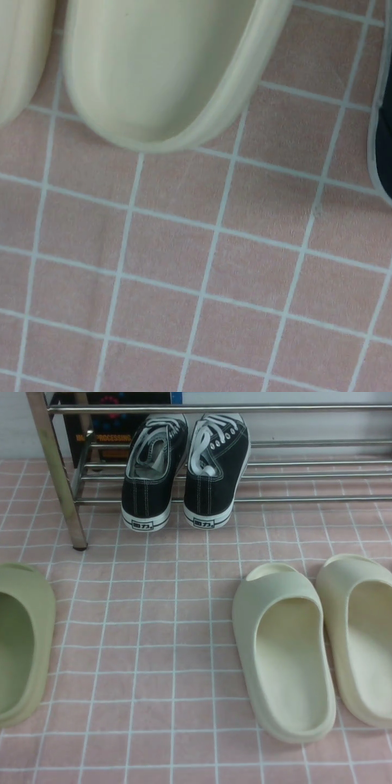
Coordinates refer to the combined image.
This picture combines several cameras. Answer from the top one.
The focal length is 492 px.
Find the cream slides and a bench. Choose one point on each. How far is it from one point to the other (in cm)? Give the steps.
Cream slides: pixel (154, 65), depth ~ 24.4 cm
Bench: pixel (154, 261), depth ~ 28.6 cm
Gap in the image plane ~ 10.2 cm
Depth gap = 28.6 - 24.4 = 4.2 cm
Total distance = sqrt(gap in the image plane**2 + depth gap**2) = sqrt(10.2**2 + 4.2**2) = 11.0 cm
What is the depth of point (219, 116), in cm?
23.5
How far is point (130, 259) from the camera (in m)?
0.286
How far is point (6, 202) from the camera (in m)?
0.285
